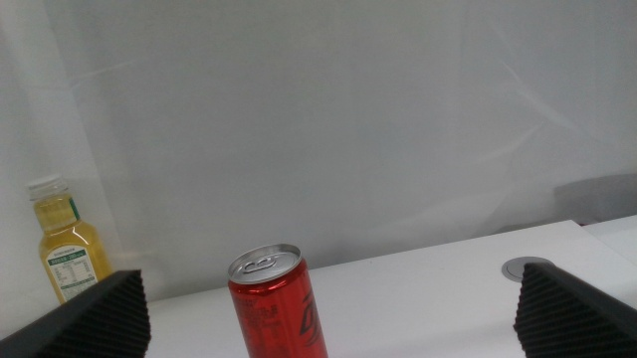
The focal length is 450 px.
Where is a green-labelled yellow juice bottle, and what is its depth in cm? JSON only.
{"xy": [74, 258], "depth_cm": 53.9}
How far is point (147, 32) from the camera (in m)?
0.542
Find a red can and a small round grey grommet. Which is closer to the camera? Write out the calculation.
Red can: pixel (269, 283), depth ~ 29.4 cm
Small round grey grommet: pixel (514, 265), depth ~ 52.8 cm
Depths: 29.4 < 52.8
Closer: red can
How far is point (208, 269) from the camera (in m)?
0.635
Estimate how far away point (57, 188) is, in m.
0.550
